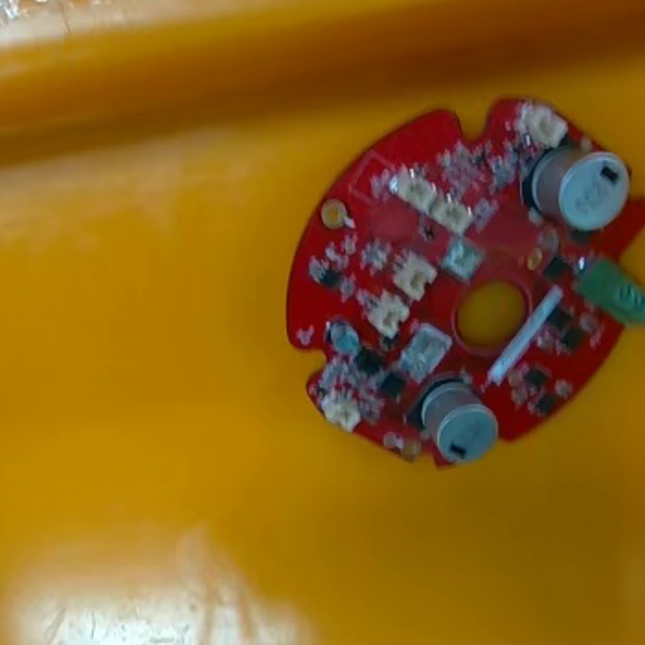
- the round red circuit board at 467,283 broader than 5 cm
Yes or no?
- Yes.
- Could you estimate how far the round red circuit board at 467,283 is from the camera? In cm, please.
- Approximately 18.0 cm.
